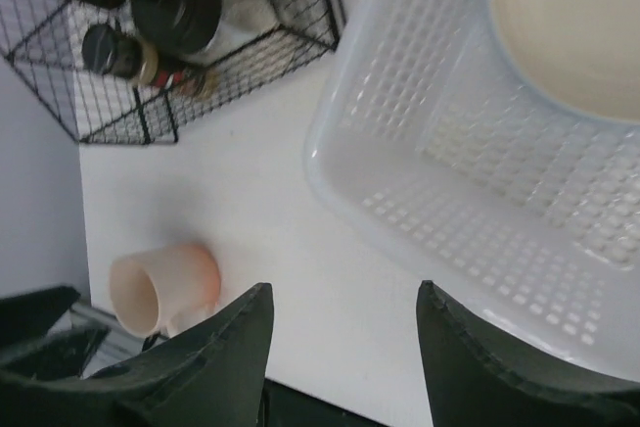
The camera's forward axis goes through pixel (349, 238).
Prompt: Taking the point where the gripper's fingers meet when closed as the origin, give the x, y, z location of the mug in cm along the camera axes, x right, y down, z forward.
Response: (-18.1, 2.3, 27.0)

